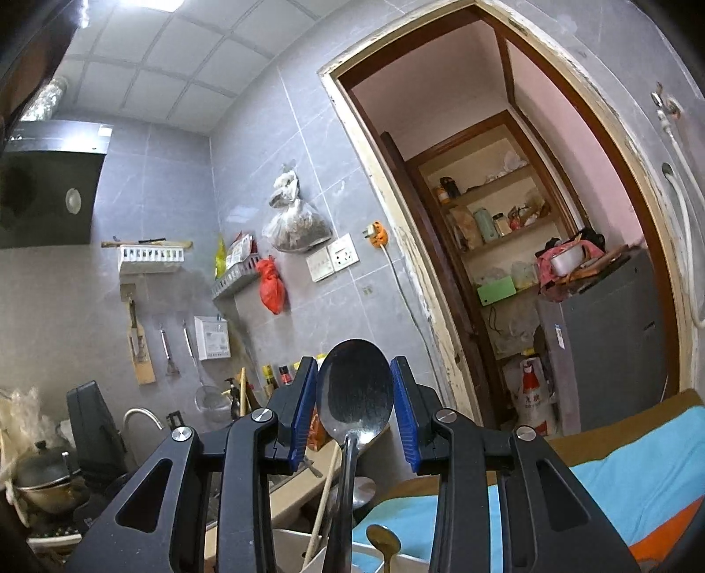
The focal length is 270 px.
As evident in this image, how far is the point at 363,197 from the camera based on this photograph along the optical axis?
726 millimetres

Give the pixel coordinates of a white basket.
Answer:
(291, 540)

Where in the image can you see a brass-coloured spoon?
[384,540]

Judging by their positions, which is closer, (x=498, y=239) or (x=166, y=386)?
(x=166, y=386)

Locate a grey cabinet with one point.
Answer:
(617, 326)

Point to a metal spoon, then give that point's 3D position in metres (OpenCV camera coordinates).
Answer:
[355, 397], at (0.003, 0.042, 0.105)

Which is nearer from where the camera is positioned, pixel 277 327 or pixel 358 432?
pixel 358 432

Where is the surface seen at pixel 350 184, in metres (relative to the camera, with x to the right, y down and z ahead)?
(0.005, -0.320, 0.746)

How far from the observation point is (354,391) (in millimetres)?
106

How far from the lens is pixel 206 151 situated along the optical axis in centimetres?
118.9

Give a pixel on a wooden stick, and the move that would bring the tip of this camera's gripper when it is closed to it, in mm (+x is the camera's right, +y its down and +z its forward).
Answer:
(324, 498), offset (-22, 132, 48)

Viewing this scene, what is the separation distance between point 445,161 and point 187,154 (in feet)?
5.784

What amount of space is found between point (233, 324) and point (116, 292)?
0.491 meters

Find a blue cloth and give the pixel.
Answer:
[626, 463]

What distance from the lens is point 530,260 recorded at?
155.2 cm

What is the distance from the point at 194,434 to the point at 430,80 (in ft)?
6.532

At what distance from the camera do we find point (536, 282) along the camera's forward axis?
4.774 ft

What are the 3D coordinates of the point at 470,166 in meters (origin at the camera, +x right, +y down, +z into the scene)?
(0.917, -0.969, 1.741)

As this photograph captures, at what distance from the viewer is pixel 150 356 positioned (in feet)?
2.330

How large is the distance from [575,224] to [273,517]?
6.585 ft

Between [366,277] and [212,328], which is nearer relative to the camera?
[366,277]

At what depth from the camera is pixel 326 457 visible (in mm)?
588

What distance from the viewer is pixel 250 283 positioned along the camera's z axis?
1003 mm
